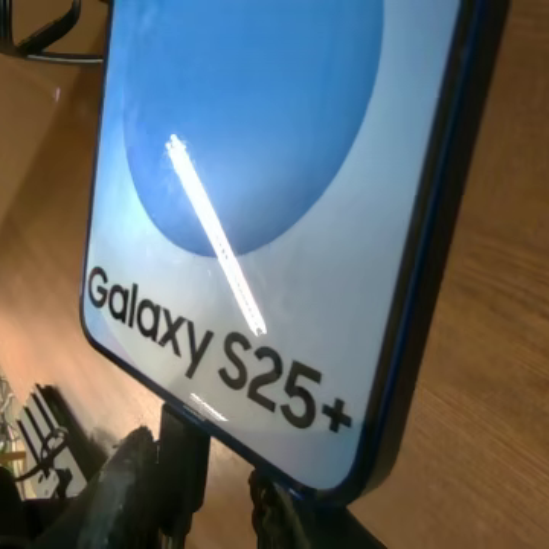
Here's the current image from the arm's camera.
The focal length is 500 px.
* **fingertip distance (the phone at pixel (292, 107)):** 2.5 in
